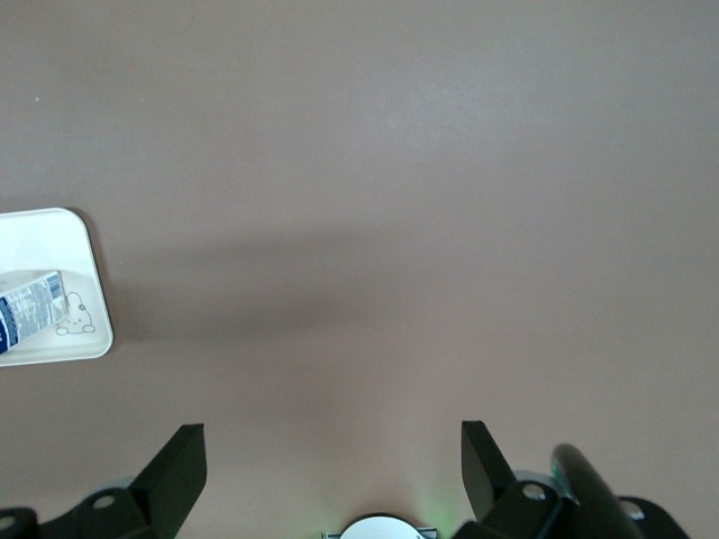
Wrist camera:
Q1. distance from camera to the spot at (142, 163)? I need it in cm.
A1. 57.6 centimeters.

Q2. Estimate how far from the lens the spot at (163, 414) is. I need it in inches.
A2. 26.2 inches.

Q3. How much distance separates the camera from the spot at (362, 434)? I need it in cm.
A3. 66.3 centimeters.

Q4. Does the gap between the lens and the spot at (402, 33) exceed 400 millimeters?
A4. Yes.

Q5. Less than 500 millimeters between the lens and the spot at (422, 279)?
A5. No.

